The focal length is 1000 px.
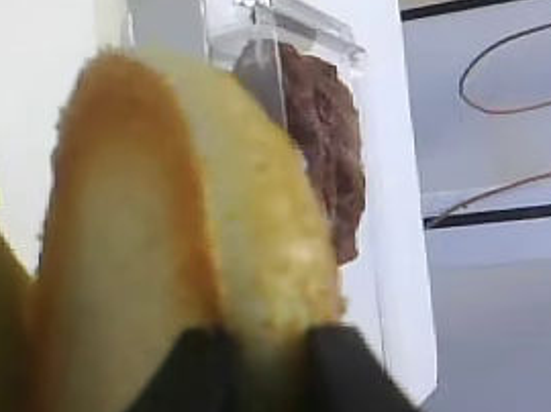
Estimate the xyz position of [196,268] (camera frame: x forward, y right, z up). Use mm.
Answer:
(120, -9, -8)

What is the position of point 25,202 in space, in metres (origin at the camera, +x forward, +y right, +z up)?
(0.266, -0.067, 0.001)

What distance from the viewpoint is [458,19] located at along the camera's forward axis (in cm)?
152.4

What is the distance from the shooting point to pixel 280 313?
0.378ft

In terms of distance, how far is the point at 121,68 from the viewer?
0.479ft

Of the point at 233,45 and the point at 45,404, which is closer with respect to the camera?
the point at 45,404

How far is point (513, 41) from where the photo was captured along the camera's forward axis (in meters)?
1.49

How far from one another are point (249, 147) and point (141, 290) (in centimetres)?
2.5

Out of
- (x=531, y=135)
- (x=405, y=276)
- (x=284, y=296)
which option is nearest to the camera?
(x=284, y=296)

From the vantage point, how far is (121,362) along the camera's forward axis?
0.14m

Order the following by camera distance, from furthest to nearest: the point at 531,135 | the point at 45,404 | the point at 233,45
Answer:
the point at 531,135 > the point at 233,45 > the point at 45,404

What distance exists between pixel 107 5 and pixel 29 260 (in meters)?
0.10

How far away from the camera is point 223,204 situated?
0.12 metres

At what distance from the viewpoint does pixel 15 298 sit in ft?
0.58

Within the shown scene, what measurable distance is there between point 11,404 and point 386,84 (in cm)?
54.9

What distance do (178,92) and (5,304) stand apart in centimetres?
6.2

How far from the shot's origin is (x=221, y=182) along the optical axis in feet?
0.40

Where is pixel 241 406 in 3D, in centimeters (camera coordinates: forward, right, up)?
(11.2, -0.4, -2.3)

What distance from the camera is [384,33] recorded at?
70.2 centimetres

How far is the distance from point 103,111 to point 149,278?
31 millimetres
